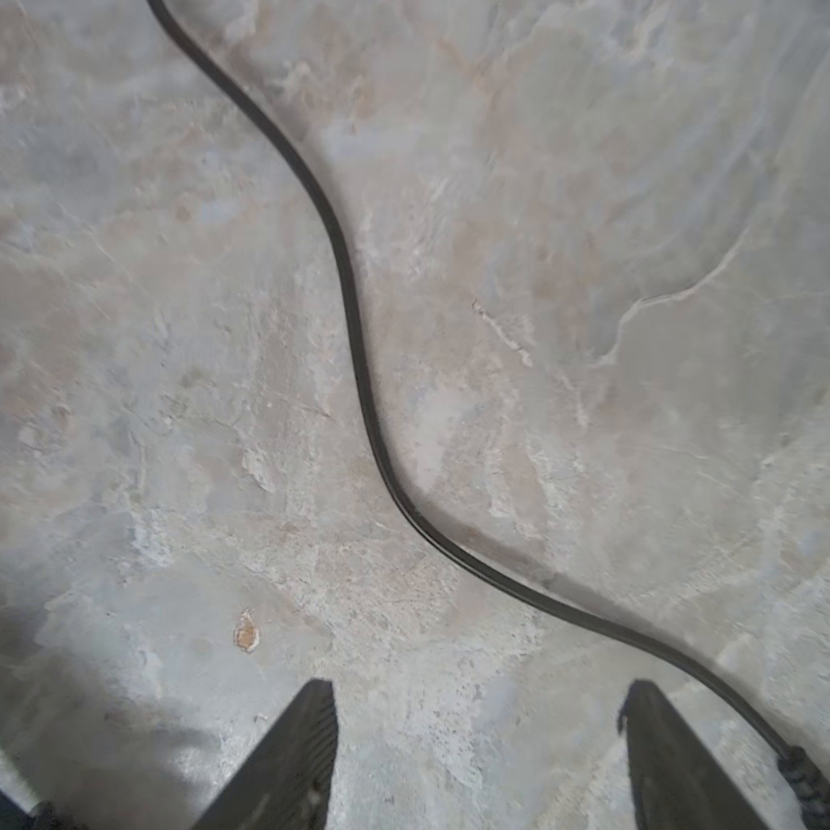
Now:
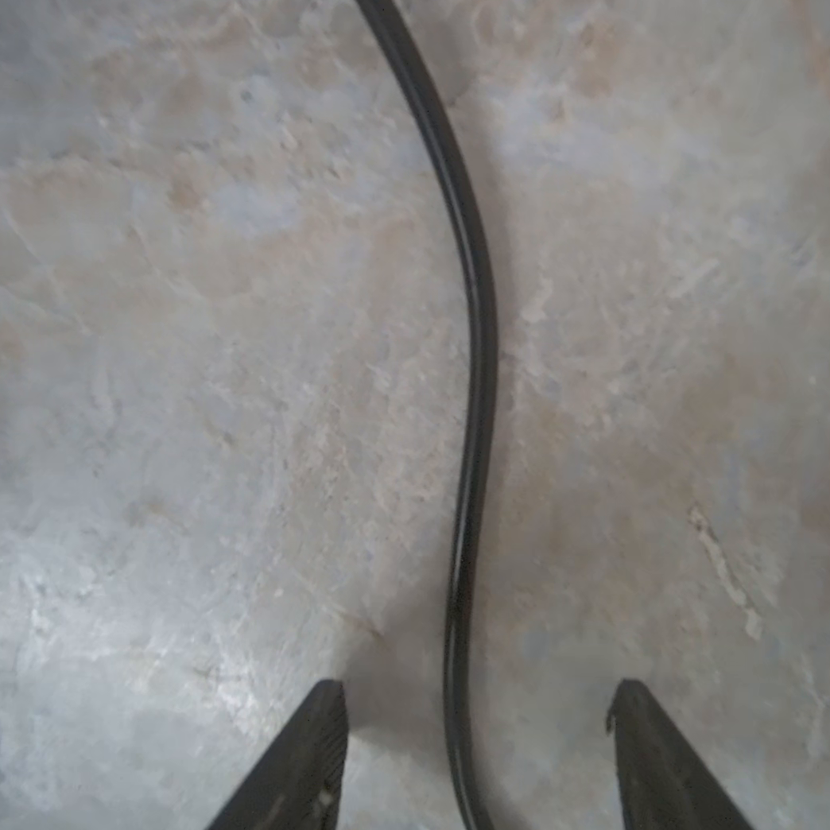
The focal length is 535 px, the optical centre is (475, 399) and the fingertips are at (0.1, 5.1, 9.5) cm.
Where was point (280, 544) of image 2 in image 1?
[264, 378]
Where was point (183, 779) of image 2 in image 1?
[238, 528]
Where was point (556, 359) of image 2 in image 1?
[383, 246]
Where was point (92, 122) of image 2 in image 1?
[133, 192]
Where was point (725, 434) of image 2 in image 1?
[480, 261]
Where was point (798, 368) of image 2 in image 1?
[506, 218]
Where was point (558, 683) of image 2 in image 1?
[430, 418]
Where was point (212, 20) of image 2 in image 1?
[181, 131]
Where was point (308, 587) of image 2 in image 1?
[284, 398]
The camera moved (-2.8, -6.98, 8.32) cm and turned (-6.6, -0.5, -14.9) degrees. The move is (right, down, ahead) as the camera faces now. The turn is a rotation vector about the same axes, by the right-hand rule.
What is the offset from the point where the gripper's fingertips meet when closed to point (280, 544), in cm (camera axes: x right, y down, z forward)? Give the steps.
Same point in image 1: (264, 378)
Lens distortion: small
With the camera's turn undone = (264, 378) rotated by (6.6, 0.5, 14.9) degrees = (286, 263)
Shift in y = 263 - 544 = -281 px
Pixels from centre = 263 - 399 = -136 px
Depth = (focal length × move down - pixels from centre × move ahead) / shift = (535 × (-6.98) - (-136) × 8.32) / (-281) = (-3734.3 - (-1131.52)) / (-281) = -2602.78 / (-281) = 9.3 cm
Right of the camera ≈ -3.4 cm
Down from the camera ≈ 2.3 cm
Offset = (right, down, depth) - fingertips = (-3.4, 2.3, 9.3) - (0.1, 5.1, 9.5) = (-3.5, -2.8, -0.2) cm
If I closed now, would that point be between the fingertips? no
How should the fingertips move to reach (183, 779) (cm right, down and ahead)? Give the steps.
Same point in image 1: (238, 528)
Lens distortion: small
With the camera's turn undone = (238, 528) rotated by (6.6, 0.5, 14.9) degrees = (230, 402)
Shift in y = 402 - 779 = -377 px
Pixels from centre = 402 - 399 = 3 px
Depth = (focal length × move down - pixels from centre × move ahead) / shift = (535 × (-6.98) - 3 × 8.32) / (-377) = (-3734.3 - 24.96) / (-377) = -3759.26 / (-377) = 10.0 cm
Right of the camera ≈ -5.4 cm
Down from the camera ≈ 6.6 cm
Offset = (right, down, depth) - fingertips = (-5.4, 6.6, 10.0) - (0.1, 5.1, 9.5) = (-5.5, 1.5, 0.5) cm
If I closed now, would that point be between the fingertips? no
